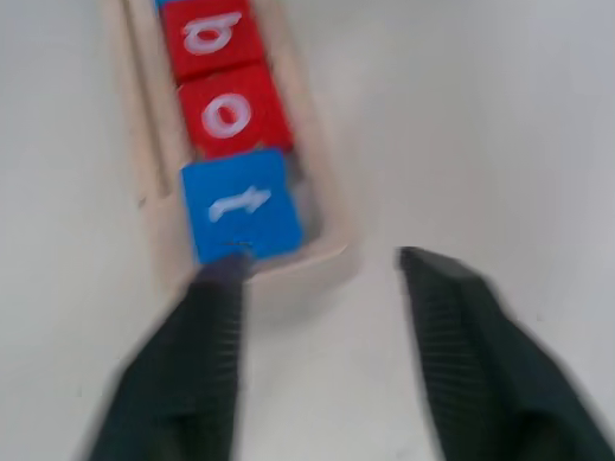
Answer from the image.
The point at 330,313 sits 0.129 metres from the camera.
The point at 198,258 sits 0.118 metres from the camera.
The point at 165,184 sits 0.138 metres from the camera.
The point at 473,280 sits 0.078 metres from the camera.
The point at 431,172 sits 0.150 metres from the camera.
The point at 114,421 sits 0.061 metres from the camera.
